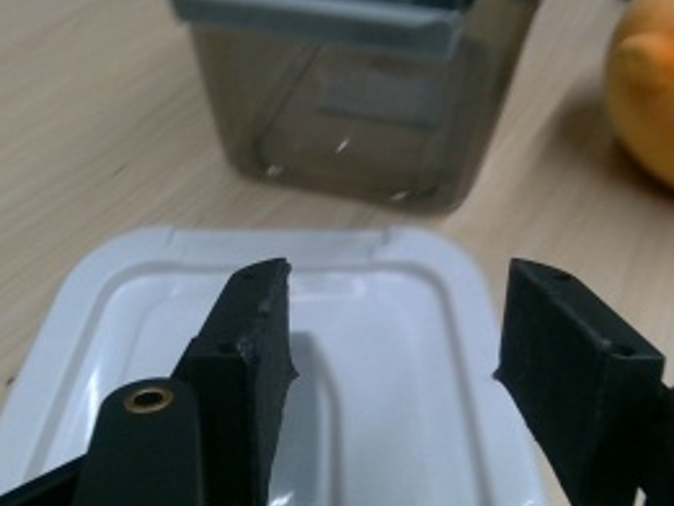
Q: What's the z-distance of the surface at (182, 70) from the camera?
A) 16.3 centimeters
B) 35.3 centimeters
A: B) 35.3 centimeters
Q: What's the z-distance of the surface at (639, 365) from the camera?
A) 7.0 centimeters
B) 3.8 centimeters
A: A) 7.0 centimeters
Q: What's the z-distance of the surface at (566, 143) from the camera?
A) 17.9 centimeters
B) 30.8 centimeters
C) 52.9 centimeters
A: B) 30.8 centimeters
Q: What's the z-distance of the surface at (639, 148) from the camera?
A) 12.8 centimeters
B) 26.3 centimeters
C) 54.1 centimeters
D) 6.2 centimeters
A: B) 26.3 centimeters
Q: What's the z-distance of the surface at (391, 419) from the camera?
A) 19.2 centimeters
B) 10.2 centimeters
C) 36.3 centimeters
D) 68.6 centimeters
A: A) 19.2 centimeters
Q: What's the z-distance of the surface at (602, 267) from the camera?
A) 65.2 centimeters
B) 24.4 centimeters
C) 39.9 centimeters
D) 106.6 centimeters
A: B) 24.4 centimeters
